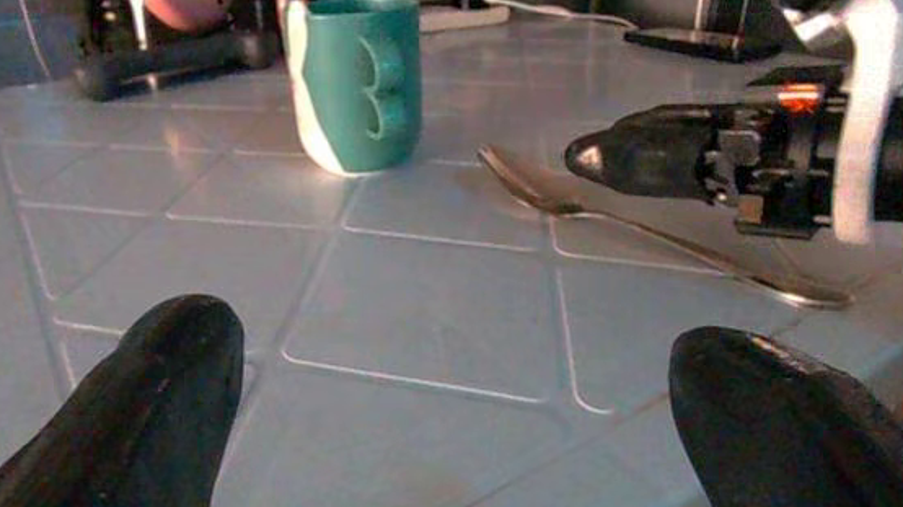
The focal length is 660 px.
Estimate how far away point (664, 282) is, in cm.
27.6
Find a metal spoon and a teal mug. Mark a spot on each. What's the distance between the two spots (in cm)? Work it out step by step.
Metal spoon: pixel (553, 193), depth ≈ 36.0 cm
Teal mug: pixel (352, 48), depth ≈ 34.2 cm
Offset across the image ≈ 13.1 cm
Depth offset = 36.0 - 34.2 = 1.8 cm
Straight-line distance = √(offset across the image² + depth offset²) = √(13.1² + 1.8²) = 13.2 cm
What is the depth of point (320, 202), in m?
0.361
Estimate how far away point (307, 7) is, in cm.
34.7
